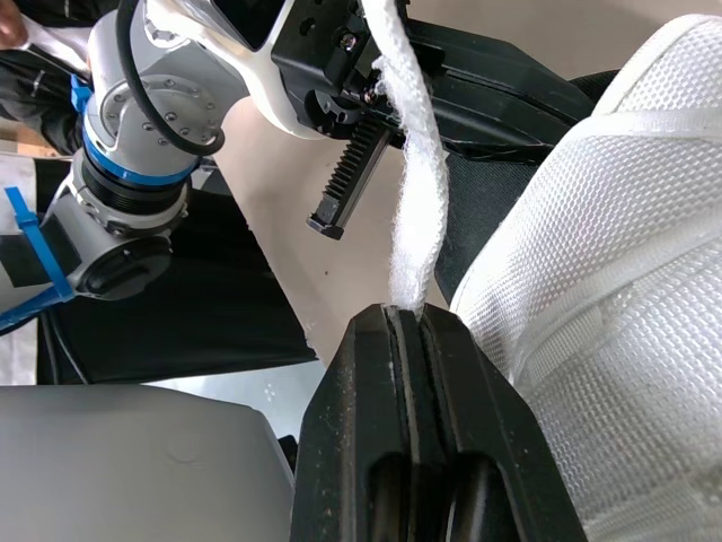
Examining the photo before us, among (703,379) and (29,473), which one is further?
(29,473)

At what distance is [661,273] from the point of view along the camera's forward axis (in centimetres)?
7.5

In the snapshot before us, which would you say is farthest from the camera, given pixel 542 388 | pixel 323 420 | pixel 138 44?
pixel 138 44

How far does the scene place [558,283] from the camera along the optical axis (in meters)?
0.09

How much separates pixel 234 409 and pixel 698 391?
0.26 meters

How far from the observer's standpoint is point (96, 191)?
0.25 m

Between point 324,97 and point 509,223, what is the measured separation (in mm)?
83

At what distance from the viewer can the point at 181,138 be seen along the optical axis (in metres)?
0.20

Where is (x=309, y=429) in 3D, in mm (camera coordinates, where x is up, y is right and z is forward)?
(-22, -8, 62)

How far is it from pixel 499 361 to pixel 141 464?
0.20 m

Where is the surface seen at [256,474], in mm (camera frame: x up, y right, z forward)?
(-115, -61, 245)

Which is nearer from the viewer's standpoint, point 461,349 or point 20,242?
point 461,349

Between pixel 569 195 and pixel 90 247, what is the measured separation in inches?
10.82

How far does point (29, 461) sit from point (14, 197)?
171mm

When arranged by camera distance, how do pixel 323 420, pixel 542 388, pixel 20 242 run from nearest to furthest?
pixel 323 420 < pixel 542 388 < pixel 20 242

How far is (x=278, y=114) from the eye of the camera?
16.1cm

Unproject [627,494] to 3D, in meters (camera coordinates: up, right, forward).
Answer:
(-0.037, 0.044, 0.072)

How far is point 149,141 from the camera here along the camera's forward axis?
217 mm

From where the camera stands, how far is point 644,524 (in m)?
0.07

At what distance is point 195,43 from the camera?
0.18m

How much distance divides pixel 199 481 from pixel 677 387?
225mm

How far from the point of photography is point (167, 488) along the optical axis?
214mm

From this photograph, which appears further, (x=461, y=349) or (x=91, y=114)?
(x=91, y=114)
